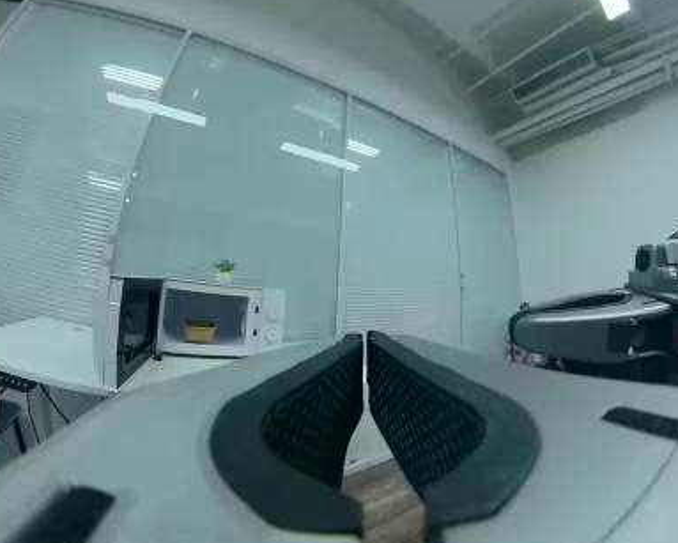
Prompt: What is the distance between the surface at (x=300, y=147) and the surface at (x=291, y=38), measured point to point? [meters] Tell me briefly.
Response: I get 0.84 m.

Prompt: whats closer to the camera the surface at (x=193, y=163) or the surface at (x=478, y=89)
Tell me briefly.
Response: It looks like the surface at (x=193, y=163) is nearer.

Prompt: Who's farther from the camera here, the surface at (x=300, y=147) or the surface at (x=454, y=290)? Tell me briefly.
Response: That would be the surface at (x=454, y=290).

Prompt: distance from camera to the surface at (x=558, y=204)? [meters] Tell me briefly.
Response: Estimated at 2.25 m.

Prompt: Who's farther from the camera here, the surface at (x=508, y=198) or the surface at (x=291, y=38)? Tell me briefly.
Response: The farther one is the surface at (x=508, y=198).

Prompt: How far is it from the surface at (x=193, y=163) over to the surface at (x=558, y=204)? [meters] Tell me briefly.
Response: I get 3.21 m.

Prompt: Work out how far the surface at (x=454, y=290) is from the surface at (x=508, y=198). [meters] Tell me briefly.
Response: Best guess: 1.50 m.

